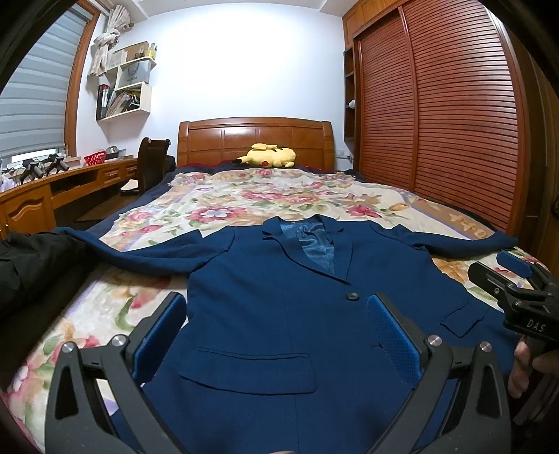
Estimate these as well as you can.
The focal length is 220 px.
Measure the straight-line distance from the spot at column 392, row 114 to the yellow plush toy @ column 269, row 155.
1. 20.8 centimeters 2. 45.7 centimeters 3. 221.1 centimeters 4. 100.6 centimeters
4.
How far from the dark navy blue wool blazer @ column 280, row 314 is the spot at column 240, row 89?
1. 567.0 centimeters 2. 125.5 centimeters 3. 207.5 centimeters 4. 343.0 centimeters
3.
distance from camera to the dark navy blue wool blazer @ column 280, row 314?
1. 25.9 centimeters 2. 16.1 centimeters 3. 41.8 centimeters
1.
The floral blanket @ column 245, row 203 vs the wooden headboard @ column 255, row 140: is the first one farther from the camera?
1. No 2. Yes
1.
Quick sanity check: the yellow plush toy @ column 269, row 155 more than 300 centimeters out from the camera?
1. Yes 2. No
2.
Based on this photo, what's the distance between the floral blanket @ column 245, row 203 and the wooden headboard @ column 255, row 140?
1. 255.6 centimeters 2. 555.5 centimeters 3. 117.6 centimeters
3.
What's the depth to the spot at column 282, row 273?
1. 74.6 centimeters 2. 36.0 centimeters
2.
